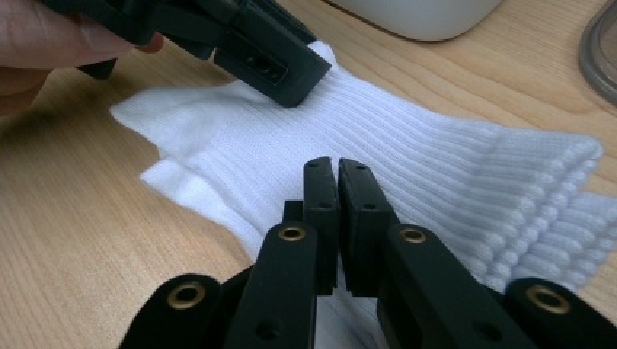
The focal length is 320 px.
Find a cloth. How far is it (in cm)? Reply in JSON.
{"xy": [480, 179], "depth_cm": 10.0}
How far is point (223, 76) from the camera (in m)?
0.160
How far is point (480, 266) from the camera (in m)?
0.087
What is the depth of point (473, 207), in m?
0.096
